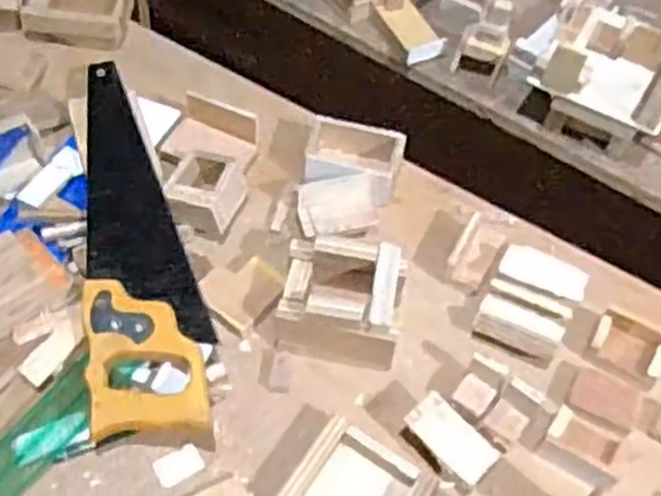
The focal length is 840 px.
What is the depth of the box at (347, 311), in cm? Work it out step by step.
Opposite edges: (354, 239), (331, 359)
True span ≈ 10.4 cm
Apparent span = sqrt((354 - 331)^2 + (359 - 239)^2) = 122 px
Distance = focal length * true span / apparent span = 840 * 10.4 / 122 = 71.6 cm
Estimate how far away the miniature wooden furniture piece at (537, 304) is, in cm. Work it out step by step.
Opposite edges: (552, 255), (509, 349)
True span ≈ 9.2 cm
Apparent span = sqrt((552 - 509)^2 + (349 - 255)^2) = 103 px
Distance = focal length * true span / apparent span = 840 * 9.2 / 103 = 75.0 cm
